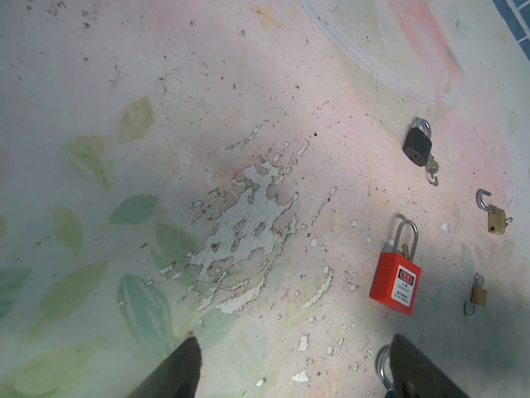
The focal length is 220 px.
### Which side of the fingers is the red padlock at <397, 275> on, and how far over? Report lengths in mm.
Right 101 mm.

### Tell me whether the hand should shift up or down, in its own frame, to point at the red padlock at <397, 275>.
Down.

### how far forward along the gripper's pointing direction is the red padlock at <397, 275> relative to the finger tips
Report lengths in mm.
102 mm.

